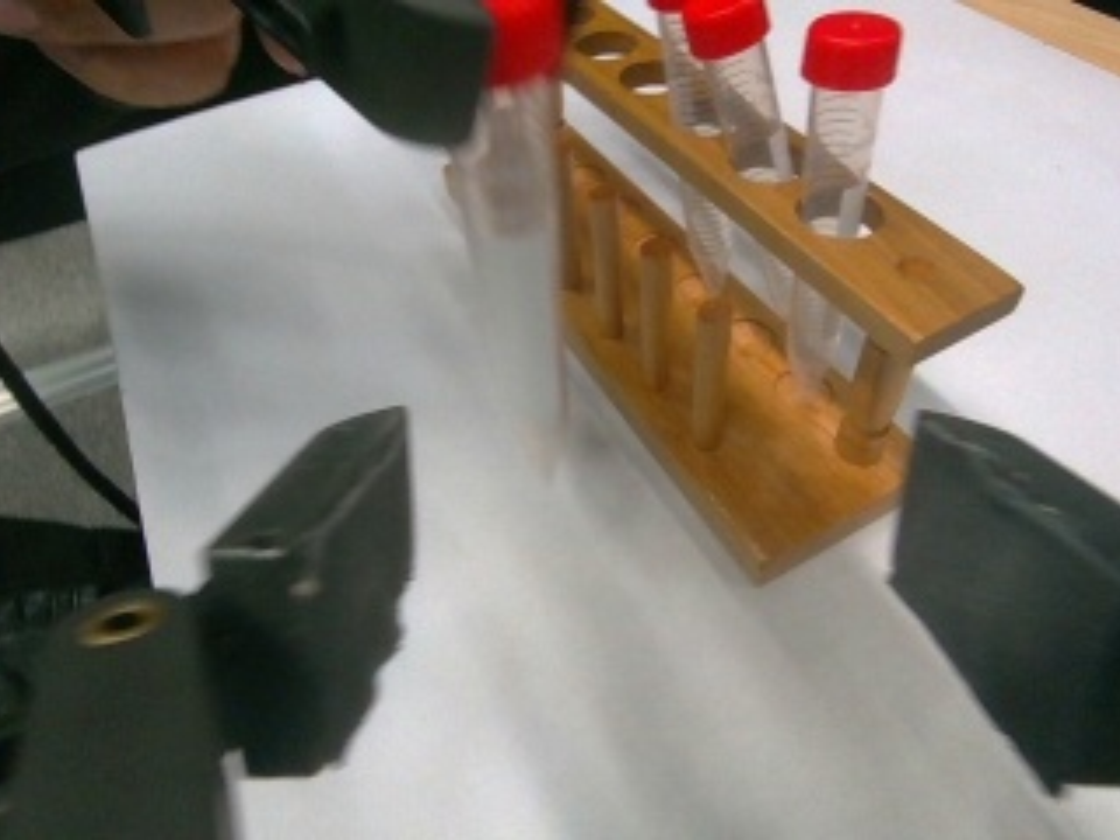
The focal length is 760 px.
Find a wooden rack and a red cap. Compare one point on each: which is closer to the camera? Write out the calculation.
Wooden rack: at (785, 463), depth ≈ 23.6 cm
Red cap: at (852, 54), depth ≈ 16.5 cm
Depths: 16.5 < 23.6
Answer: red cap
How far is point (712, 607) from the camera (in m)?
0.22
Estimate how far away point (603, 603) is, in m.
0.23
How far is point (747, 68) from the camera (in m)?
0.19
